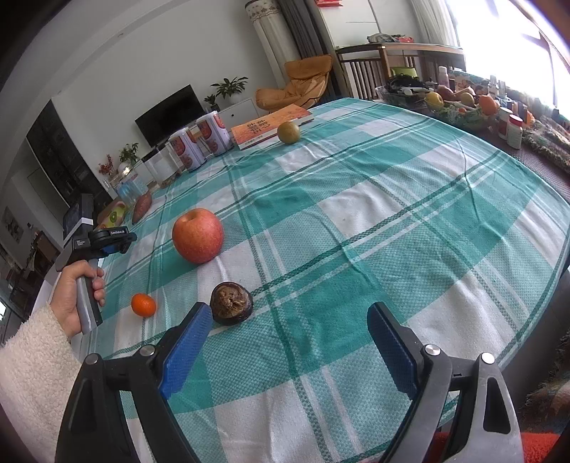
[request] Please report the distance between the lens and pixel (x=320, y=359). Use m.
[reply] That's 0.143 m.
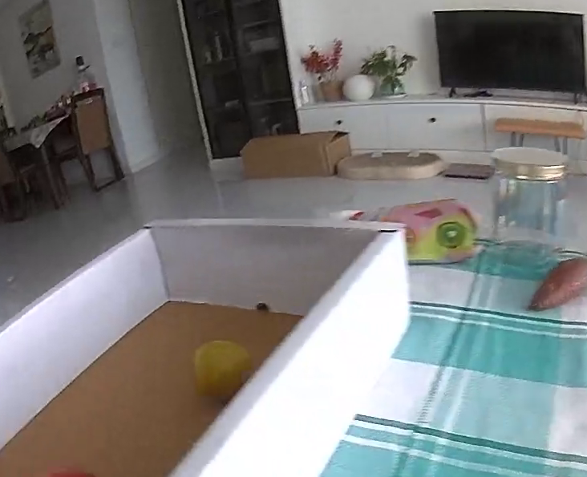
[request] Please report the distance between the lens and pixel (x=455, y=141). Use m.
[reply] That's 2.771 m.
